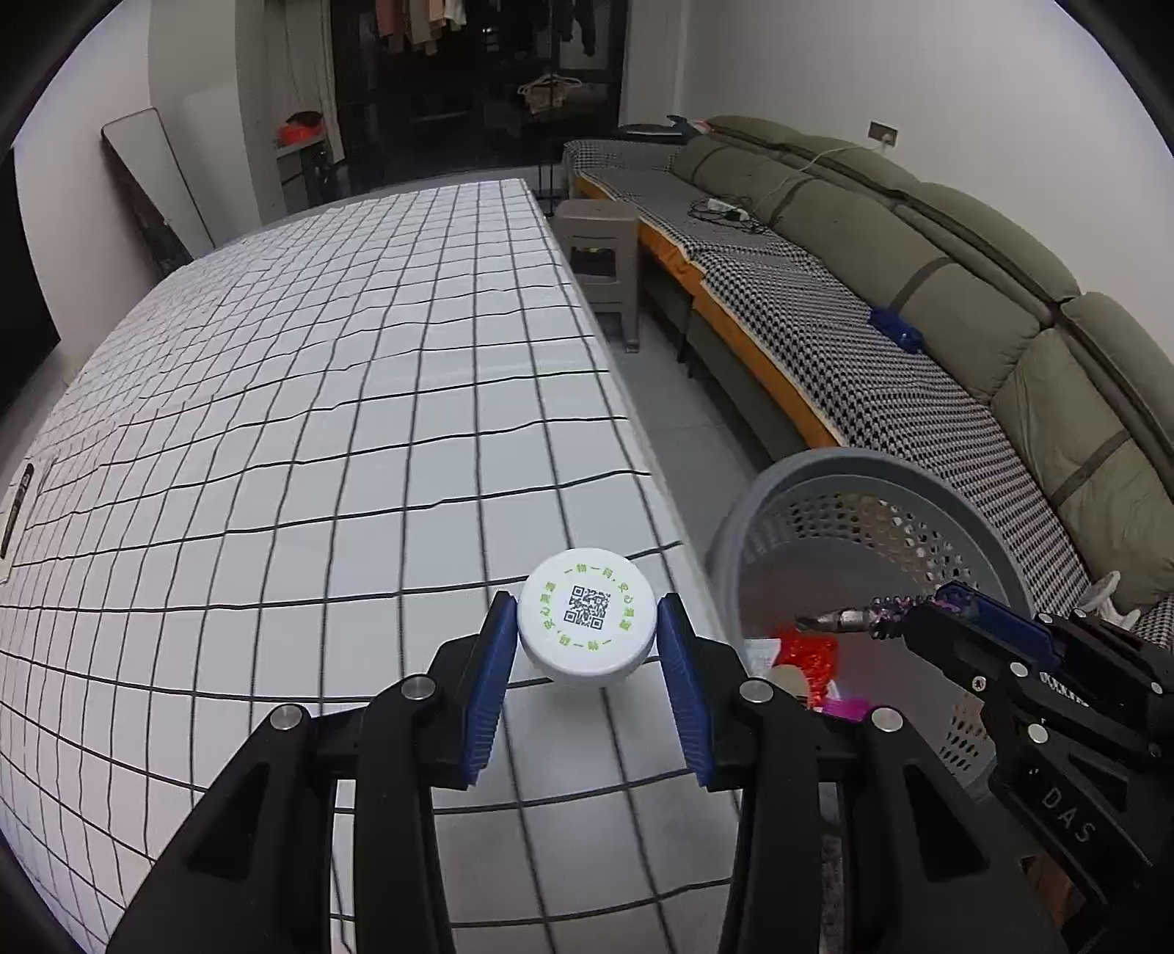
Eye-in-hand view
Query: Is the white round lid on the right-hand or left-hand side of the gray basket located at (833, 528) in this picture?
Result: left
Query: Does sliding the white round lid across to the gray basket located at (833, 528) bring it closer to the camera or take it farther from the camera?
Result: farther
Query: Hey, quick question: would the white round lid be too wide for the gripper if the fingers open to 2 centimeters? (yes/no)
Result: Yes
